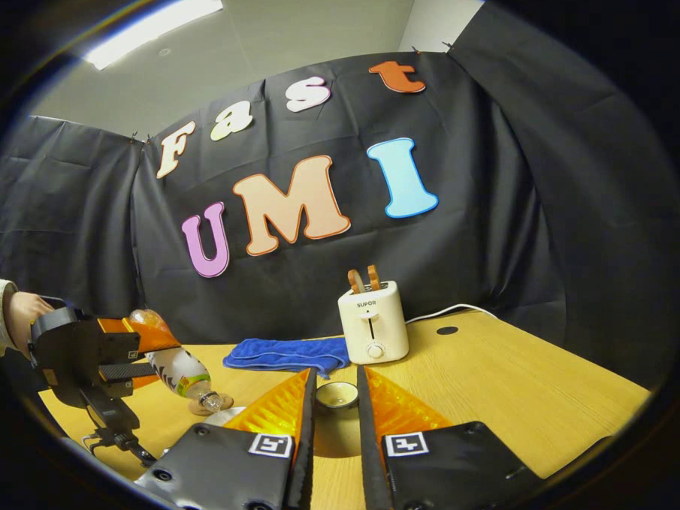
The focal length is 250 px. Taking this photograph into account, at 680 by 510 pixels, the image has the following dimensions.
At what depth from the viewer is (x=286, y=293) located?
0.811 metres

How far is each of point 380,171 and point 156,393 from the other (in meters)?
0.993

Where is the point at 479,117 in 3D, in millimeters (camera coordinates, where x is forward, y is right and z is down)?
(618, 491, -564)

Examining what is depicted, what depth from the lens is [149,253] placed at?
0.925 meters

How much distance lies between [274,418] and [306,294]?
734 millimetres

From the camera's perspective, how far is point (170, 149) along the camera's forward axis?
3.501ft

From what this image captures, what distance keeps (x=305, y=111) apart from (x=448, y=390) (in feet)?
3.928

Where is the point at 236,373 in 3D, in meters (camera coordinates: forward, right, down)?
(0.486, -0.256, 0.327)

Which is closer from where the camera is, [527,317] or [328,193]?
[527,317]

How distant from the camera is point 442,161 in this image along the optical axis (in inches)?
27.42

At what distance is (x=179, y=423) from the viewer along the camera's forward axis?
0.784ft

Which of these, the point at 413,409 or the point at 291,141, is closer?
the point at 413,409

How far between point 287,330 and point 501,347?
68.5 centimetres

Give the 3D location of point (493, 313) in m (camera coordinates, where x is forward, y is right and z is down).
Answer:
(0.604, 0.465, 0.194)

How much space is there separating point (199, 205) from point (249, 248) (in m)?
0.376

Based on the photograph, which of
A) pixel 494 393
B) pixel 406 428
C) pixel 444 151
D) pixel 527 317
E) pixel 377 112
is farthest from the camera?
pixel 377 112

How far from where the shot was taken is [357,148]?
0.819 m

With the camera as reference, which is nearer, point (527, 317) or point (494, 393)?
point (494, 393)

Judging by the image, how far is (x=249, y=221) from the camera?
842mm

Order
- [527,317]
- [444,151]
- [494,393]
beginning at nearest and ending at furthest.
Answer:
[494,393], [527,317], [444,151]

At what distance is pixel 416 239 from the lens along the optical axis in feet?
2.321

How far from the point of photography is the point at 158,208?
0.985 meters

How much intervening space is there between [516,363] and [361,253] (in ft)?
1.899
